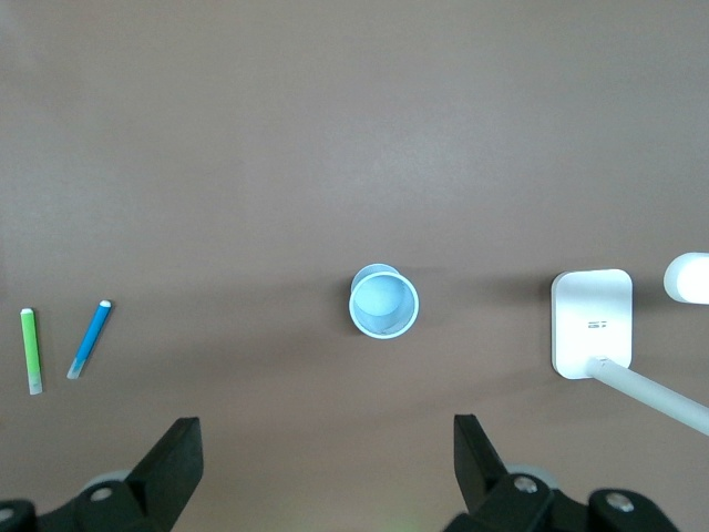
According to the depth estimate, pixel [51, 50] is 0.598m from the camera.
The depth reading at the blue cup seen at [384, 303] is 0.645m.
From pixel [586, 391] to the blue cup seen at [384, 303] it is 0.356m.
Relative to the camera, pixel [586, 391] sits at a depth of 0.677m.
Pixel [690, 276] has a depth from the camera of 0.333m.
